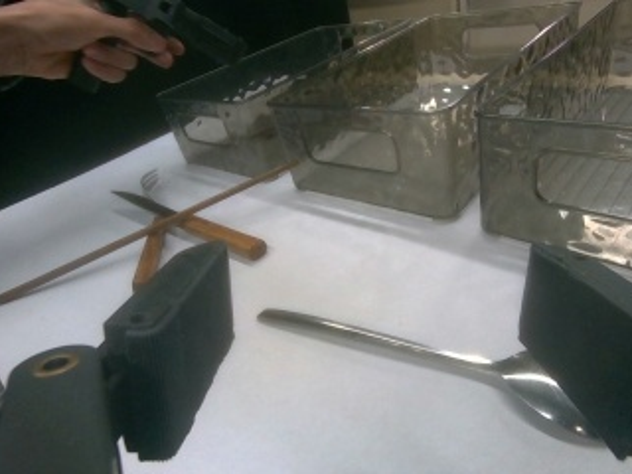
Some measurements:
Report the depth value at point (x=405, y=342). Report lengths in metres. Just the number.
0.206
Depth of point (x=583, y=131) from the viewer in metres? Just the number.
0.184
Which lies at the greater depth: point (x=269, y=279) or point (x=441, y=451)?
point (x=269, y=279)
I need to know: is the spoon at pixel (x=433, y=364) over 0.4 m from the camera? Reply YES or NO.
NO
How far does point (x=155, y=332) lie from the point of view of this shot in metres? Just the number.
0.065
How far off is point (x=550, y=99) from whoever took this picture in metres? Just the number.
0.290
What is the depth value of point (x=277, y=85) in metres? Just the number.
0.371
